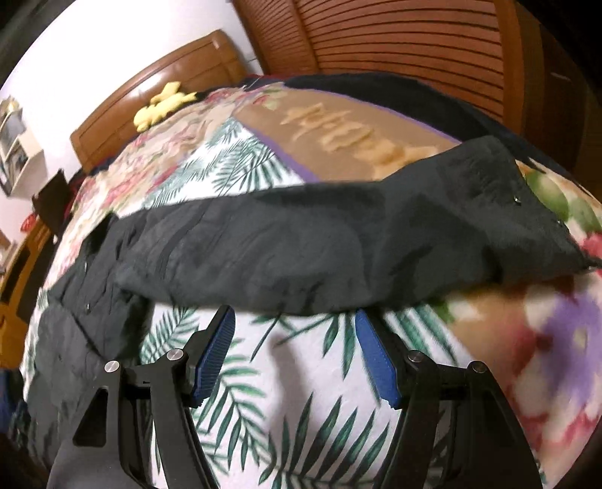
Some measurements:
the spot at pixel (215,415) range from camera	123 mm.
depth of the spot at pixel (152,97)	1110 mm.
estimated depth of the spot at pixel (353,230)	122 mm.
greater camera distance (the spot at pixel (189,141), the spot at pixel (213,430))	The spot at pixel (189,141).
the spot at pixel (274,121) depth from viewpoint	321 mm.
range to the spot at pixel (415,141)	185 mm.
range the spot at pixel (215,415) to the spot at pixel (274,121)	373 mm.
